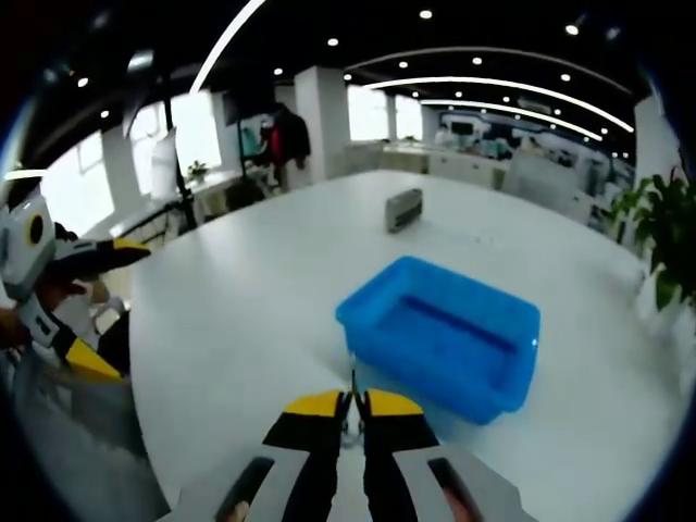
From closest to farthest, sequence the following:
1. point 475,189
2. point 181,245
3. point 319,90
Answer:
point 181,245
point 475,189
point 319,90

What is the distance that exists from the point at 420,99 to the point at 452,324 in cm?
677.3

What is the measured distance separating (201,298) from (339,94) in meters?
4.251

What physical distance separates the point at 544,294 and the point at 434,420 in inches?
10.58

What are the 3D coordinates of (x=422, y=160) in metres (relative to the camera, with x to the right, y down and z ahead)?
(1.150, -1.881, 3.272)

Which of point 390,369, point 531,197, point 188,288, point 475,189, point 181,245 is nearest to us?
point 390,369

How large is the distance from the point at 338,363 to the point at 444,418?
0.112 m

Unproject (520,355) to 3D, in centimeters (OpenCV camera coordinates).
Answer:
(16.3, 7.6, 17.0)

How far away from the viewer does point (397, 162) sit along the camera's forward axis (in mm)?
3439

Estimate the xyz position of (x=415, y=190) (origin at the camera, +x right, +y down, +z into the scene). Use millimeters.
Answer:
(140, -186, 464)

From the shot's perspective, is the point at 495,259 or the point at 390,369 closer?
the point at 390,369

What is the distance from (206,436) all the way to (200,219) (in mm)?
2056

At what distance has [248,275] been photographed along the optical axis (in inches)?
13.96

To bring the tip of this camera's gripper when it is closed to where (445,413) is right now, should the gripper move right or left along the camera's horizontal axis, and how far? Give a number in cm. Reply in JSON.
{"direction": "right", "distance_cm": 7.6}

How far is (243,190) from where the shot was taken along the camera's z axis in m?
2.090

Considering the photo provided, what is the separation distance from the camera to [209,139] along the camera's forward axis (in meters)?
2.943

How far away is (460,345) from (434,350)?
0.030 m

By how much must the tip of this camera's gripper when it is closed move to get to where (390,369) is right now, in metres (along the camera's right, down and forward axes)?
(0.030, 0.019, 0.062)

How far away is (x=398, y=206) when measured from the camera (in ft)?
1.364

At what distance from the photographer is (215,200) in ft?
7.554

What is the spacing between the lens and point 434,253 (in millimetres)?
374

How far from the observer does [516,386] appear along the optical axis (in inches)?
5.02

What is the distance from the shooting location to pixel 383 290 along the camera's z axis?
0.245 meters

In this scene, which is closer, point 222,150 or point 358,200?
point 358,200

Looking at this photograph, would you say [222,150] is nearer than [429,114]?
Yes

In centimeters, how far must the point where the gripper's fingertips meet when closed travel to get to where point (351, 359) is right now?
9.3

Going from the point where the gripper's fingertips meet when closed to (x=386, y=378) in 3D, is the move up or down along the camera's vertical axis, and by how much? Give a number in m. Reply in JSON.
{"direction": "down", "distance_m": 0.032}
